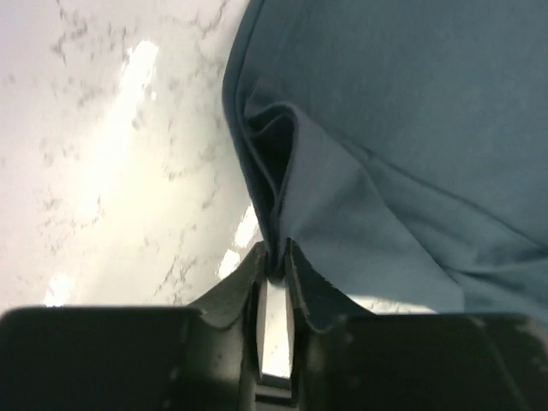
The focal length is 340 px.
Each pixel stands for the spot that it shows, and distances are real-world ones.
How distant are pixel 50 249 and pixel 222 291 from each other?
0.198 m

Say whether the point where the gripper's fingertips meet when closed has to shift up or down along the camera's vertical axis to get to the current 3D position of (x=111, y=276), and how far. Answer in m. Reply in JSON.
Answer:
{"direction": "down", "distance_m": 0.032}

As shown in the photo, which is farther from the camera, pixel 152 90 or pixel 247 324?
pixel 152 90

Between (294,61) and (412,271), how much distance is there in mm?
197

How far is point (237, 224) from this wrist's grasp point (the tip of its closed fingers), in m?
0.108

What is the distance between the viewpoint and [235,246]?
10.20 inches

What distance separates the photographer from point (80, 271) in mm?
239

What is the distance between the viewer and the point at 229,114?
215 mm

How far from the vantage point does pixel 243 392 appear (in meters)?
0.072

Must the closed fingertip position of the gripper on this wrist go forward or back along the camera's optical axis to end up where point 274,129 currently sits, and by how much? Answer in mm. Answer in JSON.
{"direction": "forward", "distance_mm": 70}

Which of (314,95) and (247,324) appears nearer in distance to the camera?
(247,324)

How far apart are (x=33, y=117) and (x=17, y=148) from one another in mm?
22

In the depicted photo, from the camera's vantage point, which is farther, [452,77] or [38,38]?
[452,77]

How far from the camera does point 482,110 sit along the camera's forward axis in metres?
0.262

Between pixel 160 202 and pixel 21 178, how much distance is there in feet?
0.274

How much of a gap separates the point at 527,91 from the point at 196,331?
32.5 centimetres

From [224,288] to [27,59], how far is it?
18.6 cm

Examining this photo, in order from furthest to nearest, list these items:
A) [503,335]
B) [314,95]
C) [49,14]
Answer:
[314,95] → [49,14] → [503,335]

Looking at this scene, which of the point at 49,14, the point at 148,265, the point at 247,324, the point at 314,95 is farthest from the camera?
the point at 148,265

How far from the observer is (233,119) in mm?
217

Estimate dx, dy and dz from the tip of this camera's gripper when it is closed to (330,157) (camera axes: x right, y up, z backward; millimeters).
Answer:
(35, 50, -66)

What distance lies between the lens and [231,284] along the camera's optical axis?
94 millimetres

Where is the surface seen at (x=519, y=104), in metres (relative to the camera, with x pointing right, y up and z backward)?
(0.195, 0.083, -0.268)

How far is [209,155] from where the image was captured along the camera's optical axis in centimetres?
22.8

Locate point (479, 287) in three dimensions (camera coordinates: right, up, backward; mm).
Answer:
(191, -76, -316)

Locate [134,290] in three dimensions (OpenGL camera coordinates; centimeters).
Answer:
(-11.0, -6.4, -25.4)

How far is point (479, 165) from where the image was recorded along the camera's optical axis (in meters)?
0.281
